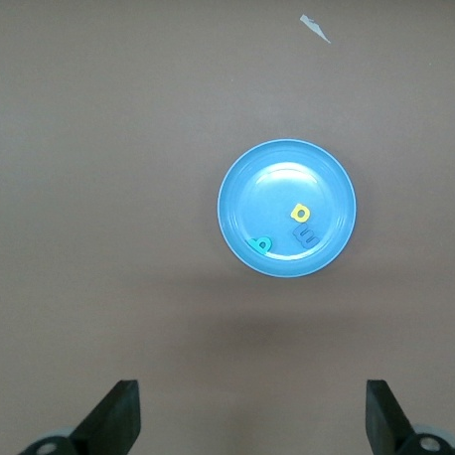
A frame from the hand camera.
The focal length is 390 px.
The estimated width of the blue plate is twenty centimetres.
